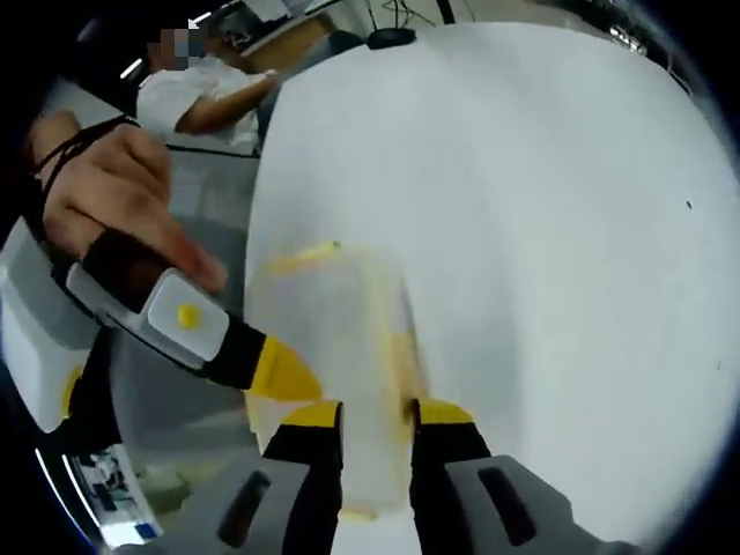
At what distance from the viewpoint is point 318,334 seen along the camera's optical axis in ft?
0.72

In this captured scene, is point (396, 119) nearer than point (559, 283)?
No

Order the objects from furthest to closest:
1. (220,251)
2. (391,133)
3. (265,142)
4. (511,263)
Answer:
1. (265,142)
2. (220,251)
3. (391,133)
4. (511,263)

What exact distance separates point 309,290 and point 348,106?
0.26 meters

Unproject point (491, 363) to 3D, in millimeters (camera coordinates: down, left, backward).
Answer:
(59, -89, -163)

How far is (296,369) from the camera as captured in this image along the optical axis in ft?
0.34

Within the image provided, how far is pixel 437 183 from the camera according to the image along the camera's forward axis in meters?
0.21

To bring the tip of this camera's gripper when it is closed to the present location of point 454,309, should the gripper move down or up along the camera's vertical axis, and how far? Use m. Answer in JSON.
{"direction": "up", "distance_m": 0.037}

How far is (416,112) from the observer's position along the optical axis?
0.23 m

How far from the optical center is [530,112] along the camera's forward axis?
0.18 metres

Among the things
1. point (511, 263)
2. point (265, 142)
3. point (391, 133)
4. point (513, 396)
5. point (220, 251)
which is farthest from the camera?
point (265, 142)

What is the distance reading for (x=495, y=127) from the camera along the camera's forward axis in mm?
196

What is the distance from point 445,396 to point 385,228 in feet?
0.50

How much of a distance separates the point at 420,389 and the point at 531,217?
16.9 cm

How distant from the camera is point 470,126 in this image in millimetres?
206

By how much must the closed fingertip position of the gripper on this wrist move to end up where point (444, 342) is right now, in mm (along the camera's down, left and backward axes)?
(-11, -43, -52)

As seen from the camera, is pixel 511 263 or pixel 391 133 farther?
pixel 391 133

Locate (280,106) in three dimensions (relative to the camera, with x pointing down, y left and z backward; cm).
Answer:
(-33.9, 17.8, -35.1)

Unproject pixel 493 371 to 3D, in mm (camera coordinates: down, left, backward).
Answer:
(65, -90, -162)

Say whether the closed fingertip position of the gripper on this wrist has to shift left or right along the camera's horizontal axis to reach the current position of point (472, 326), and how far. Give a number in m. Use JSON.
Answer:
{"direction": "right", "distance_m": 0.064}

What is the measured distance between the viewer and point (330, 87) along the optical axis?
310 mm

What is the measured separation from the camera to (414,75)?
0.25 m

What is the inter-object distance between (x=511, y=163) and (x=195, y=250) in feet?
0.82

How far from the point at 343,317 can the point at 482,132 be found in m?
0.23

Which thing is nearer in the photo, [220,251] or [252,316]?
[252,316]

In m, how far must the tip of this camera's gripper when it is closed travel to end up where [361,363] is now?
0.08

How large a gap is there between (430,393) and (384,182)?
19.7 cm
